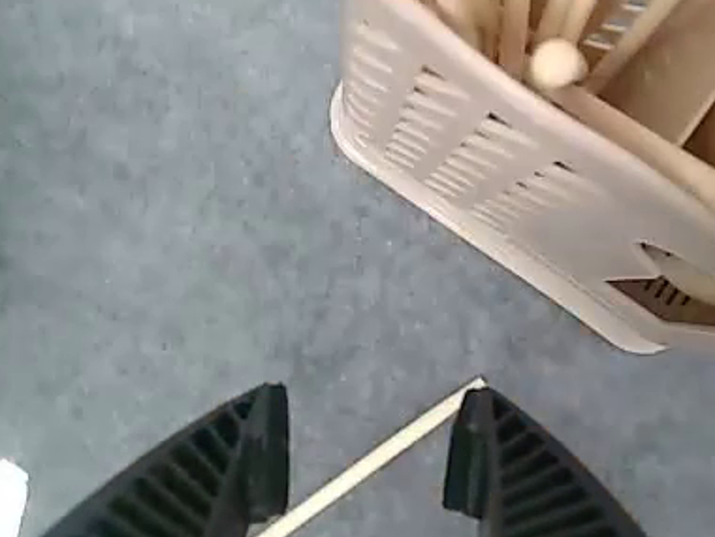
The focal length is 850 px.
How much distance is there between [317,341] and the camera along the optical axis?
292 millimetres

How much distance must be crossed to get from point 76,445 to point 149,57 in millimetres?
135

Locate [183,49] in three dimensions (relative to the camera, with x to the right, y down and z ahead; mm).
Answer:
(-61, -76, 297)

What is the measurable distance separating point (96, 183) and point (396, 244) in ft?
0.345

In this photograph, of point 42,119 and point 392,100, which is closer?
point 392,100

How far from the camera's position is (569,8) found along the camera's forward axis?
193 mm

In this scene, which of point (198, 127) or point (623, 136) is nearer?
point (623, 136)

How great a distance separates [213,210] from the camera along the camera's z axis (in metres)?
0.293

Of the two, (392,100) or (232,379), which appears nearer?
(392,100)

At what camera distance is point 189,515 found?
0.101 meters

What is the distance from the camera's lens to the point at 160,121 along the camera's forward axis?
0.295 metres

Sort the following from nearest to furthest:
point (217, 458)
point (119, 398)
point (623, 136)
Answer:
point (217, 458), point (623, 136), point (119, 398)

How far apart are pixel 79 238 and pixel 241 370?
0.234 feet

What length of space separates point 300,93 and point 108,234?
0.270 ft

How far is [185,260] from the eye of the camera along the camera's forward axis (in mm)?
292

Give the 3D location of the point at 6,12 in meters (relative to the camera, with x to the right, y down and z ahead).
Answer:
(-0.121, -0.088, 0.295)

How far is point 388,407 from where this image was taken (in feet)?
0.958

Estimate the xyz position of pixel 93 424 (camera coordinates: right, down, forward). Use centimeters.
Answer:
(-8.9, 5.3, 28.7)

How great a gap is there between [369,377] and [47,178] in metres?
0.130

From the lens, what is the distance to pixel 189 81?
29.6 centimetres

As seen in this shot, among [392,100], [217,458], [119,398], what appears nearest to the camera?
[217,458]

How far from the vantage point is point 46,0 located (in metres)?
0.295

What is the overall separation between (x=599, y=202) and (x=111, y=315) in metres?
0.183
